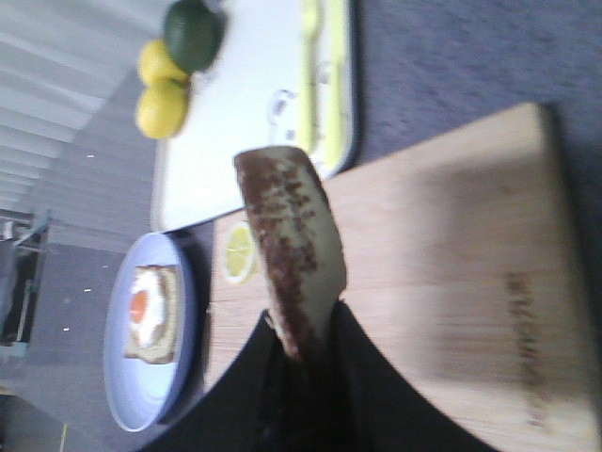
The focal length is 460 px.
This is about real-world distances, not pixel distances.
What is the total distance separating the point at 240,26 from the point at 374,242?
357 mm

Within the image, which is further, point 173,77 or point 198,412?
point 173,77

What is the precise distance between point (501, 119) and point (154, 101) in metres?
0.462

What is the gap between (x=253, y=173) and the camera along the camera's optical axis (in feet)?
0.338

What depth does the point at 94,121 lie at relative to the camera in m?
1.010

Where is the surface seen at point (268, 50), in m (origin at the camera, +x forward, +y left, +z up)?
(0.484, 0.031, 0.171)

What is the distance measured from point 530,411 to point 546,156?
119 mm

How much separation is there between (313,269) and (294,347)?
16 millimetres

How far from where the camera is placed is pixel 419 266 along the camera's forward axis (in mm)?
270

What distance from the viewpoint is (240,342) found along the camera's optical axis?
0.397 meters

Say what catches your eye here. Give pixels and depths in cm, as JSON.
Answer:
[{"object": "bread", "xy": [293, 240], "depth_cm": 9.6}]

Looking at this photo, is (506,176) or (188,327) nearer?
(506,176)

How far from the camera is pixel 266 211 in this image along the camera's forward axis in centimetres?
9.9

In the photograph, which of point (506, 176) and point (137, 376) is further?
point (137, 376)

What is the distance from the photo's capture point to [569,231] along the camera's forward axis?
21.9 centimetres

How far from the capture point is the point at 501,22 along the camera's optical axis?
0.282 m

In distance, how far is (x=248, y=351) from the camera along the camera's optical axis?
9.0 cm

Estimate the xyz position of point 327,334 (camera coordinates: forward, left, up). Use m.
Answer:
(0.096, -0.006, -0.025)
